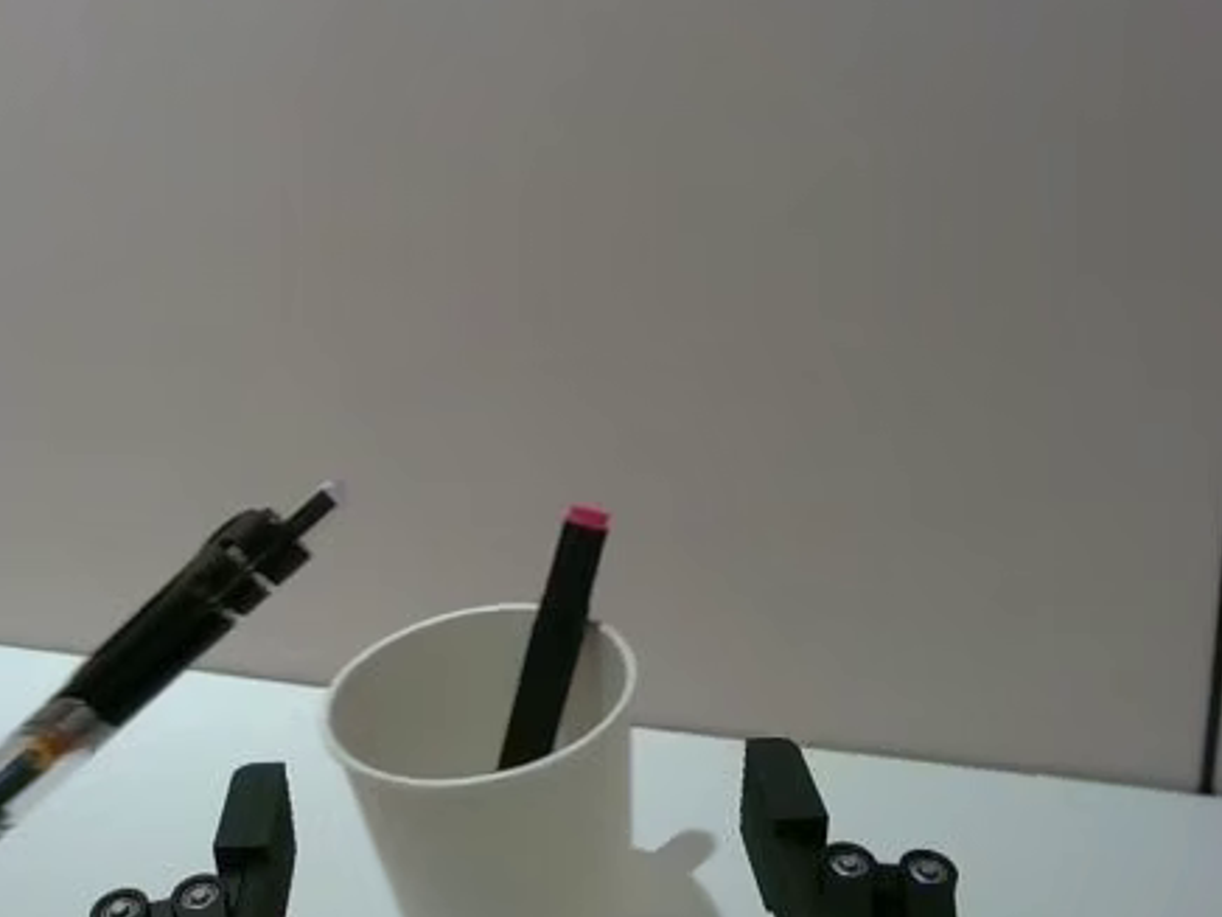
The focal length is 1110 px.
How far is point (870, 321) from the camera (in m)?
0.354
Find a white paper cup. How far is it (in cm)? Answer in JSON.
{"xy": [508, 862], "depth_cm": 28.0}
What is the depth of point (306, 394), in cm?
46.4
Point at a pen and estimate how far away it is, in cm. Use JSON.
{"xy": [253, 553], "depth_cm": 18.1}
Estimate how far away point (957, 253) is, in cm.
33.4
